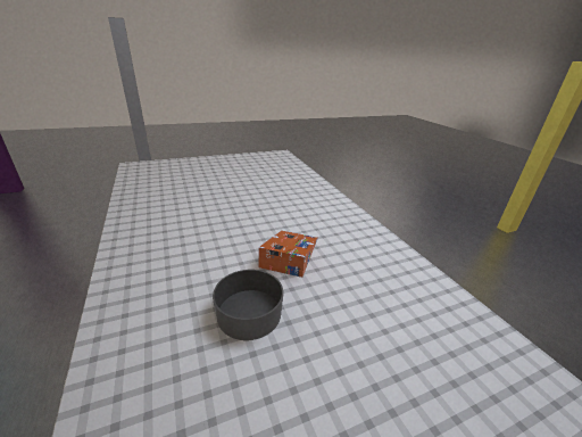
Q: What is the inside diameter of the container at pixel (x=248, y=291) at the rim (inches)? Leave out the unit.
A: 4.6
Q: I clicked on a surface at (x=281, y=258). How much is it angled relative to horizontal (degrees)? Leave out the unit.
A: 89
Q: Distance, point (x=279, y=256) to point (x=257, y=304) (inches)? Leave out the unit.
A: 4.5
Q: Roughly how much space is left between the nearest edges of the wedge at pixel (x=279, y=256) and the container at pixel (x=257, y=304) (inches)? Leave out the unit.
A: 2.6
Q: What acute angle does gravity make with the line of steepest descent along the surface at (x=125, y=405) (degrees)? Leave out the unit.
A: 90
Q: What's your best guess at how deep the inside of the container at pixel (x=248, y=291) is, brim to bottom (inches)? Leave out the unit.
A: 1.9
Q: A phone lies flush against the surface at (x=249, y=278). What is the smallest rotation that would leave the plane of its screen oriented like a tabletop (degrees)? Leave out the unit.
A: 87
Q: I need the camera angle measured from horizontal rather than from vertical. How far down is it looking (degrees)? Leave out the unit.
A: 30
